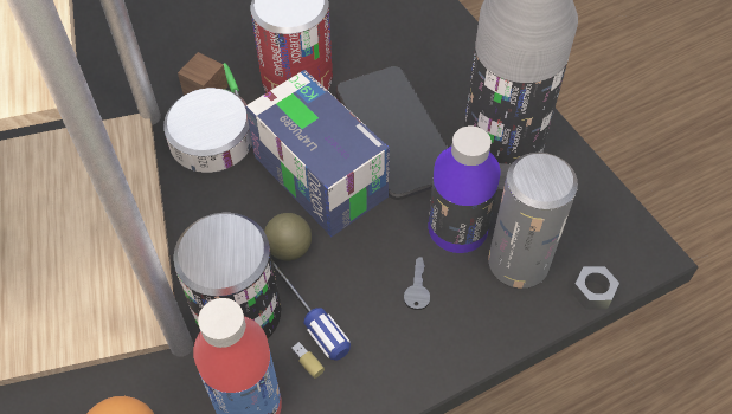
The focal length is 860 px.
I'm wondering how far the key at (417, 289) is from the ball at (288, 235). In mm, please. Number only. 122
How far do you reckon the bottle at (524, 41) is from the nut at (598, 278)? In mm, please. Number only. 226
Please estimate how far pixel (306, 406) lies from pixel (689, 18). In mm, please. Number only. 1726
